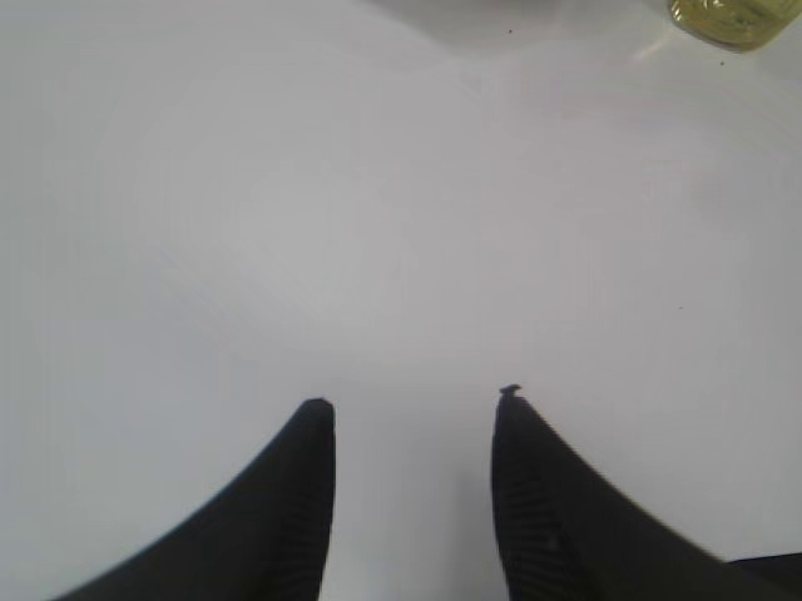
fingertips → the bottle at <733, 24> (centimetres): 31.2
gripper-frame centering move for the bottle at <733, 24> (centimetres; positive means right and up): (16.8, 8.1)
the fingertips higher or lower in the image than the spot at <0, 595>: higher
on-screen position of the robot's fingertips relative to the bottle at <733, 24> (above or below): below
